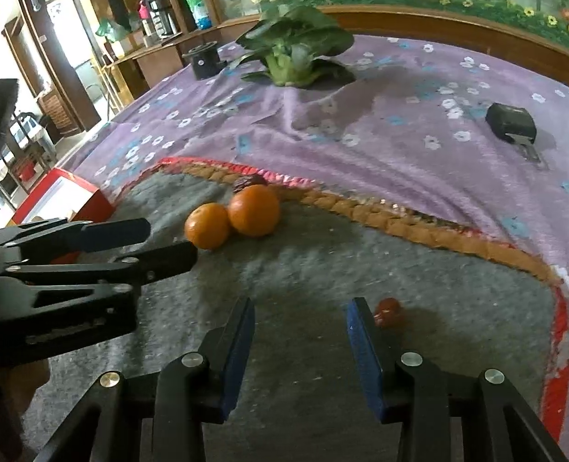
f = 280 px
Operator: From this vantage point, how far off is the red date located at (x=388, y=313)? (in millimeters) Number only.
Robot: 128
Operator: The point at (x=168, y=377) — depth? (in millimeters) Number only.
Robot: 68
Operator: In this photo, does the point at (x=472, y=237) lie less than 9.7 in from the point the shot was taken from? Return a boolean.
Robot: true
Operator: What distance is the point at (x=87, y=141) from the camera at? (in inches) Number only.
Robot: 16.5
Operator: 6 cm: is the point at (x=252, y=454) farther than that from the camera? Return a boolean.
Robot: true
